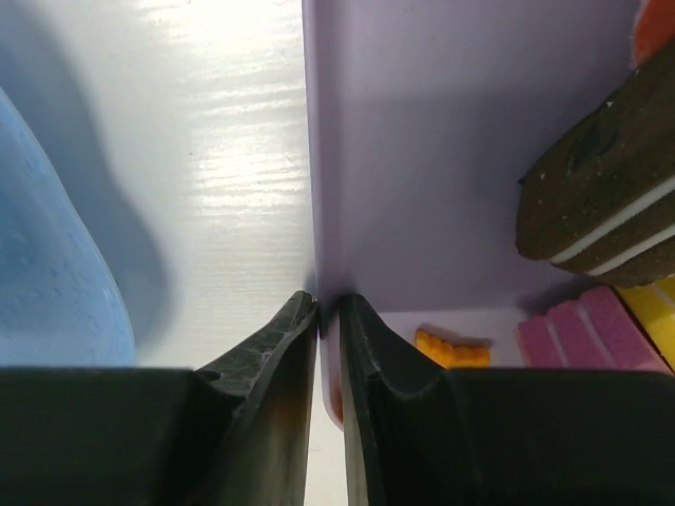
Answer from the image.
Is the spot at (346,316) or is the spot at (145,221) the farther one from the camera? the spot at (145,221)
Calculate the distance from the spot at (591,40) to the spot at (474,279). 7.4 cm
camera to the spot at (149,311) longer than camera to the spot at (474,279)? yes
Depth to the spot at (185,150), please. 12.7 cm
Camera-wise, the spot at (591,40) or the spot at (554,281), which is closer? the spot at (591,40)
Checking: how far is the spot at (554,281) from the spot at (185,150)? 12.5 cm
